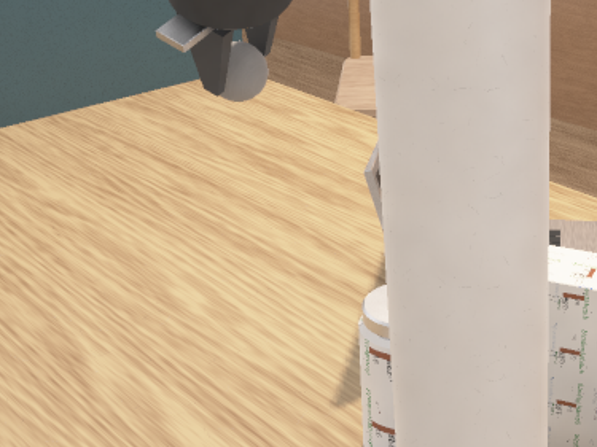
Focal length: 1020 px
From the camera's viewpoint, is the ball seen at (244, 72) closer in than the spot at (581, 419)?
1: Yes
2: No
1
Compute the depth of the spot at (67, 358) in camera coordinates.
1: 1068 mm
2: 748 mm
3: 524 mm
1
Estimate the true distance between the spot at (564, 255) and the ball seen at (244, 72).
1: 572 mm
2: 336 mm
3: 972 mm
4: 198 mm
2
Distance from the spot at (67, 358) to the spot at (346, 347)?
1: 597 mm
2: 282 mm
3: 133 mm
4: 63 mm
2
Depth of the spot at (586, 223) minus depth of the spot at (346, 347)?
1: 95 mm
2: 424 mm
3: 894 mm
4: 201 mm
4
